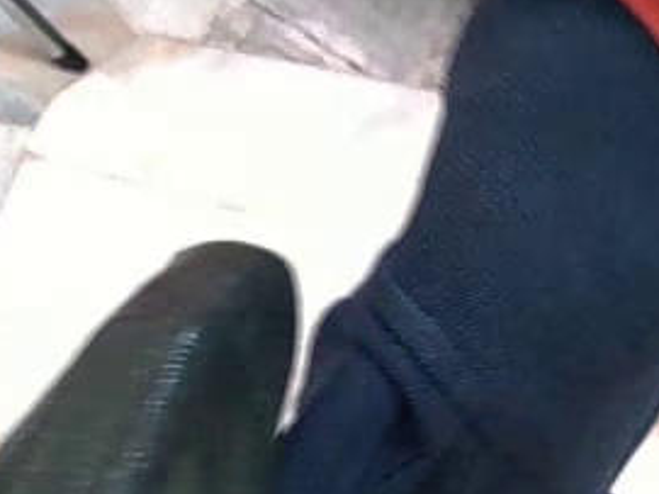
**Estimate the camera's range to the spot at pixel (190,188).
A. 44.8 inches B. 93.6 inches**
A

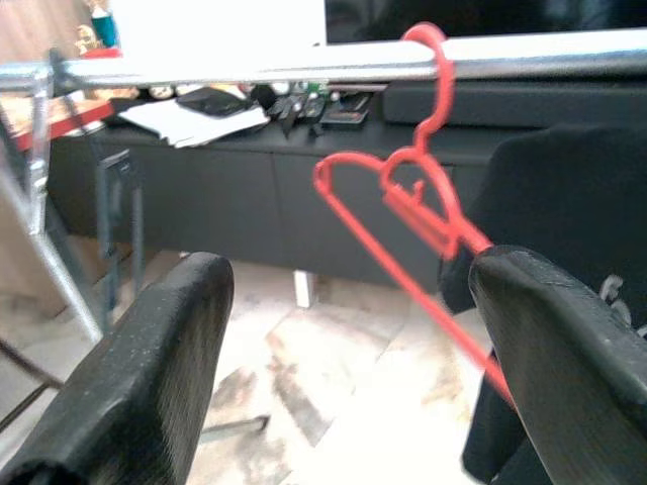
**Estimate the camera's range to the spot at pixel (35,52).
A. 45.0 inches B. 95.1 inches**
A

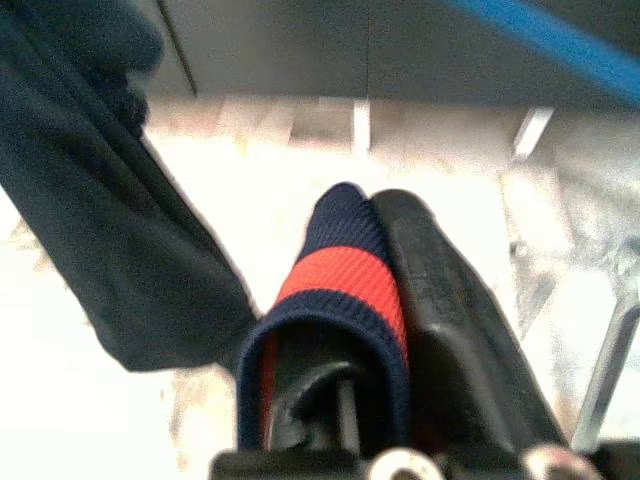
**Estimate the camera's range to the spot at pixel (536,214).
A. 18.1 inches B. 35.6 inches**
B

